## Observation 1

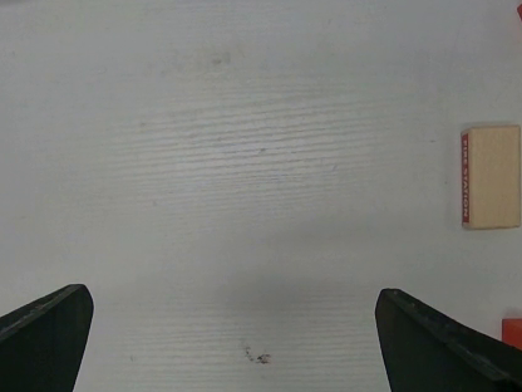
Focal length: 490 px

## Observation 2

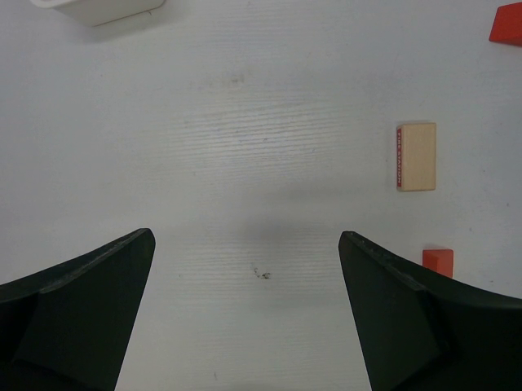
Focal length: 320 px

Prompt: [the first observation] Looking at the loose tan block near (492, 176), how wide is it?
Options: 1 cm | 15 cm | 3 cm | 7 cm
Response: 3 cm

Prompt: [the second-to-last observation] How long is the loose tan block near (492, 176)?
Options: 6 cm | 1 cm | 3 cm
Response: 6 cm

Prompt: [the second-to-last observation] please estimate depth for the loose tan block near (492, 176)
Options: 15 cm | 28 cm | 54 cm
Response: 28 cm

